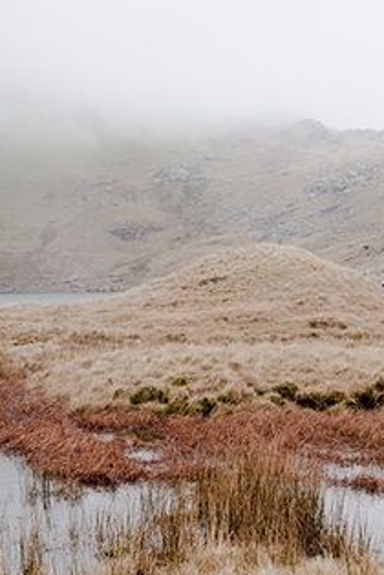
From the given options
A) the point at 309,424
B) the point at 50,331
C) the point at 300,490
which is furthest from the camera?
the point at 50,331

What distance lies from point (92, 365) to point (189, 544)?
2012 centimetres

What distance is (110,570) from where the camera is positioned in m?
8.75

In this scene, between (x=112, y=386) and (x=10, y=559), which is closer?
(x=10, y=559)

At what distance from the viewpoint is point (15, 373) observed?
31662 mm

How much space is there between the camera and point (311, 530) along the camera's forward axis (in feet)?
33.8

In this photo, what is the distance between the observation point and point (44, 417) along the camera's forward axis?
22.0 meters

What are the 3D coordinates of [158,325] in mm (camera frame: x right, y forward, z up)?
(-2509, 51519, -3116)

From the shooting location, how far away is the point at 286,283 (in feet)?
214

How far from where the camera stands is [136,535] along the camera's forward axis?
10113 mm

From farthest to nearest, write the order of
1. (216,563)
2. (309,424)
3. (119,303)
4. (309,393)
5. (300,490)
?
(119,303)
(309,393)
(309,424)
(300,490)
(216,563)

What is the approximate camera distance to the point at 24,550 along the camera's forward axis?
971cm

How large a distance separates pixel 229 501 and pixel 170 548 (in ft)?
5.77

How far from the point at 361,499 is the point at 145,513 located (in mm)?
4981

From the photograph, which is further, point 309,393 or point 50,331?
point 50,331

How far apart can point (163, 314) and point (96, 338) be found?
38.7 ft

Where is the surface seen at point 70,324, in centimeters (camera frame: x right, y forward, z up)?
(-985, 5607, -324)

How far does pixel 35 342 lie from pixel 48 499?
3243 centimetres

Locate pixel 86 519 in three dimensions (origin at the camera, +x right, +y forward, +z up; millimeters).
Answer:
(-1882, 11805, -4181)

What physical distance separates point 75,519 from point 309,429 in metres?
9.73

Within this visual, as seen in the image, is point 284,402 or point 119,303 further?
point 119,303

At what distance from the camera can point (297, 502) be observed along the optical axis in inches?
426

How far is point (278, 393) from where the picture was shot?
81.9ft
